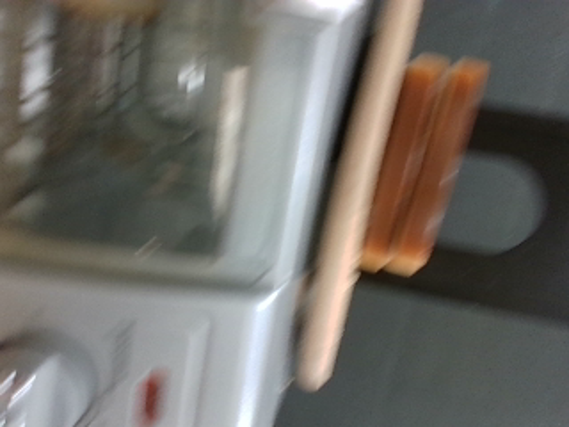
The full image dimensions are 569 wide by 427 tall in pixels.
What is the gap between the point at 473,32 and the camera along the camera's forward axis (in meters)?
0.456

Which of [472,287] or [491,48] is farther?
[491,48]

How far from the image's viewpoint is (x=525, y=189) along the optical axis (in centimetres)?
46.6

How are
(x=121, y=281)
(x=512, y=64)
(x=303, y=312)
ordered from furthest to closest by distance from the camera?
(x=512, y=64), (x=303, y=312), (x=121, y=281)

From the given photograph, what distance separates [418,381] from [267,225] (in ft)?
1.253

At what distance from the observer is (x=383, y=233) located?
0.224 m

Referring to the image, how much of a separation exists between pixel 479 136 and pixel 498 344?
9.46 inches

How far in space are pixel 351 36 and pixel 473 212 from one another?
0.316 meters

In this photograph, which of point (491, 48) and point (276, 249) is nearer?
point (276, 249)

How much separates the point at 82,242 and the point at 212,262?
0.143 feet

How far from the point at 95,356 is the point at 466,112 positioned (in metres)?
0.163

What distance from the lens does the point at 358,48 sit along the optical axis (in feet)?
0.715

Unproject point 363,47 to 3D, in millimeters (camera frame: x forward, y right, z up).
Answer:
(220, 28, 66)

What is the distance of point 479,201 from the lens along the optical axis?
47.7 centimetres

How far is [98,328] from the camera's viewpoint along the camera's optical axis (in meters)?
0.180

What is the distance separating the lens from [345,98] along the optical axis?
216 millimetres

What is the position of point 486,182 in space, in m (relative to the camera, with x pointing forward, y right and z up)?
(0.473, 0.167, 0.025)

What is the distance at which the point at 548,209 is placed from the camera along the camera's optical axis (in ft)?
1.011

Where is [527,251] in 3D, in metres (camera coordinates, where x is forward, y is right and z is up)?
(0.303, 0.130, -0.022)

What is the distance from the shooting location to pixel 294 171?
17.9 centimetres

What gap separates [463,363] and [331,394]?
129 mm

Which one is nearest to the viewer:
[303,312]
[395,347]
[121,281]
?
[121,281]

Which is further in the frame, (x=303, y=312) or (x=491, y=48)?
(x=491, y=48)
